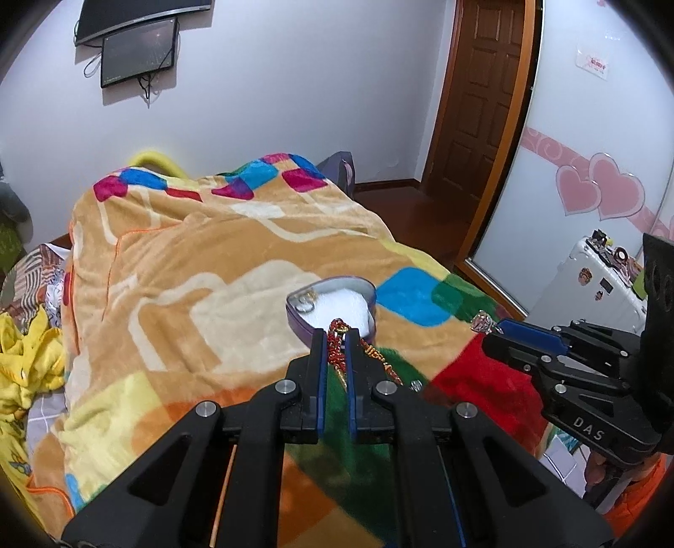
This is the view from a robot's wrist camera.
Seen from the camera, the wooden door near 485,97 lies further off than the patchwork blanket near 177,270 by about 98.4 cm.
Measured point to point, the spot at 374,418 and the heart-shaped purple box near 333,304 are 21.3 cm apart.
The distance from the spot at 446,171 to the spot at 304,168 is 153.8 cm.
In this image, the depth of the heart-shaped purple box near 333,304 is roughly 27.9 cm.
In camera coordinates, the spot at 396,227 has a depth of 162.1 cm.
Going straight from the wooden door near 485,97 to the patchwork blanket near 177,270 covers 199.2 cm.
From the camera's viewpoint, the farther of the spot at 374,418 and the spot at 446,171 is the spot at 446,171.
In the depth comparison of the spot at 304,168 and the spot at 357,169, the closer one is the spot at 304,168.
